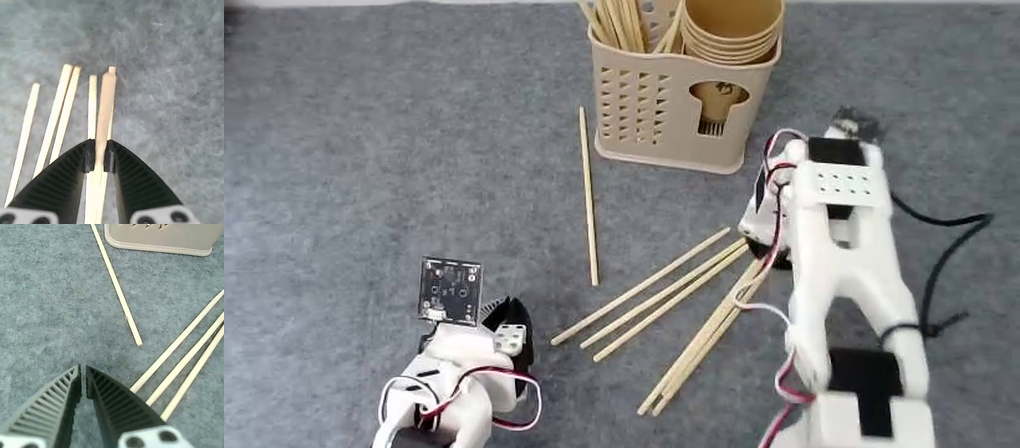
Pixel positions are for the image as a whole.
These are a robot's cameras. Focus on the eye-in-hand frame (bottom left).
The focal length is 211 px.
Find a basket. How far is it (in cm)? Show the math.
Pixel: (159, 240)
Opposite edges: (106, 240), (216, 240)
Size in pixels = 216 − 106 = 110 px
Physical size ≈ 11.3 cm
Depth = focal length × physical size ÷ size in pixels = 211 × 11.3 ÷ 110 = 21.7 cm
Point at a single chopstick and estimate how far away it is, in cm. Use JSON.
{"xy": [116, 284], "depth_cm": 19.6}
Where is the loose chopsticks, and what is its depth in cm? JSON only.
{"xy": [192, 350], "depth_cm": 17.9}
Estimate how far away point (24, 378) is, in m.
0.154
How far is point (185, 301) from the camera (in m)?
0.197
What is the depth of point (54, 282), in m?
0.190
